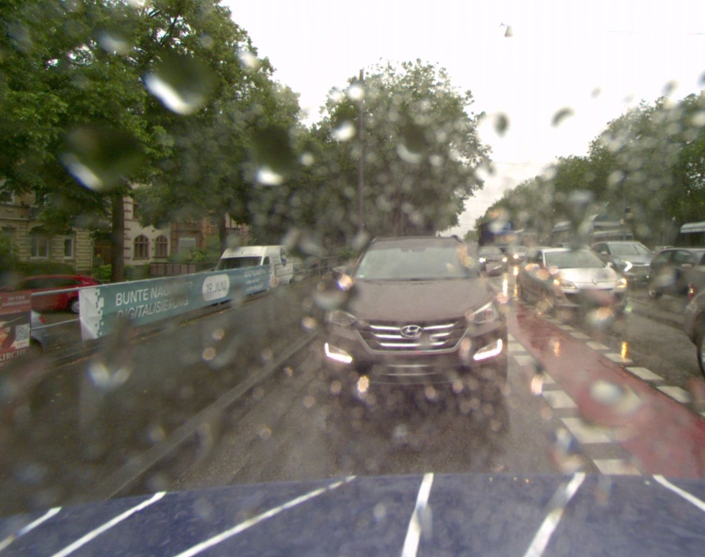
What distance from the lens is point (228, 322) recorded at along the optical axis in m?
11.1

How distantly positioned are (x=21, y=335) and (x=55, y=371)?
584 millimetres

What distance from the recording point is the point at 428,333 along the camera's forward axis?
3930 millimetres

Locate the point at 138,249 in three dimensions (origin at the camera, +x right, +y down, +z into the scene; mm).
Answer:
(-18996, -2870, 45456)

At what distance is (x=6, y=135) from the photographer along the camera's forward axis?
8.96 m

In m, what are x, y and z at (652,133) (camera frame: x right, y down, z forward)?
(38.37, -18.38, 50.28)

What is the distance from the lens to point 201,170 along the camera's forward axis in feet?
70.0

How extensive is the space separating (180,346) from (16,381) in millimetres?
2218

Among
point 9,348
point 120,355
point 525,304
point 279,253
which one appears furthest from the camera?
point 279,253

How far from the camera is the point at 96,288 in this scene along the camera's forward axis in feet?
63.1

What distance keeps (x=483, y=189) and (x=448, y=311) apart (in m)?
45.9

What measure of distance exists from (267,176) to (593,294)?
956 inches

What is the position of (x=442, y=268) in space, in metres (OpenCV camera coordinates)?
(1.31, -0.14, 6.18)

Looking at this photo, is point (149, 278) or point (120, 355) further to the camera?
point (149, 278)

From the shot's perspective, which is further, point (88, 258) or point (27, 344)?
point (88, 258)

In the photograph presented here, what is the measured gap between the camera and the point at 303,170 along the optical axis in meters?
32.4

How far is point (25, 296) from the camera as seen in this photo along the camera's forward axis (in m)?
18.3

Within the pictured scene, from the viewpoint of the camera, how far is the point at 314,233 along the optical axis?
56041 millimetres

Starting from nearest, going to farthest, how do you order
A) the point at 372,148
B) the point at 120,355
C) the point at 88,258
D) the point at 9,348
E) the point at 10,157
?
the point at 9,348 < the point at 120,355 < the point at 10,157 < the point at 88,258 < the point at 372,148

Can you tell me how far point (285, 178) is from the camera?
33484 millimetres

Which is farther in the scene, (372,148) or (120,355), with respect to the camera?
(372,148)

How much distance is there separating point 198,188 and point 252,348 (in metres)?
15.5

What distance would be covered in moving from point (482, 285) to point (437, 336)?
1.31 metres
